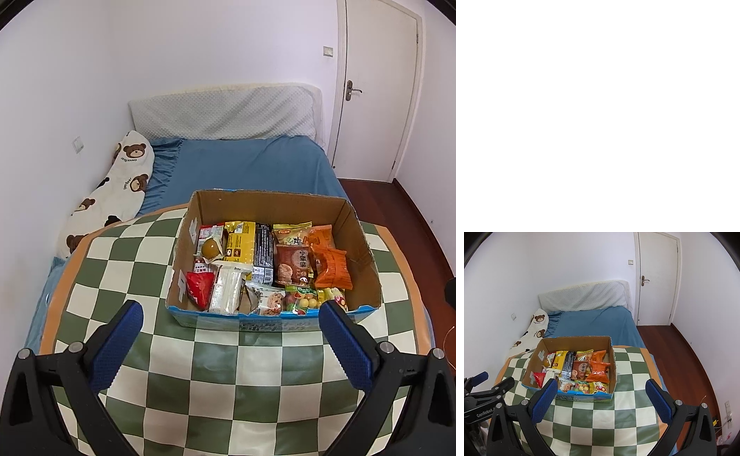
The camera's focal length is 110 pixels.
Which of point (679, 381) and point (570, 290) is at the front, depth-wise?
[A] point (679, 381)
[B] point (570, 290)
[A]
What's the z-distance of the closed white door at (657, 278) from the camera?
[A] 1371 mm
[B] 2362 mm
[A]
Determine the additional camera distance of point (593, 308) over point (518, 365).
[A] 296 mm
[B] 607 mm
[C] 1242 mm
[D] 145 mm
[C]
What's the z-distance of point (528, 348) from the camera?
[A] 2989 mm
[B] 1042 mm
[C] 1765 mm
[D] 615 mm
[B]
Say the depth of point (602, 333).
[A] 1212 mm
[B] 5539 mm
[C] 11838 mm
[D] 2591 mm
[A]
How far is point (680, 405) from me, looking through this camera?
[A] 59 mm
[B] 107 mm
[A]
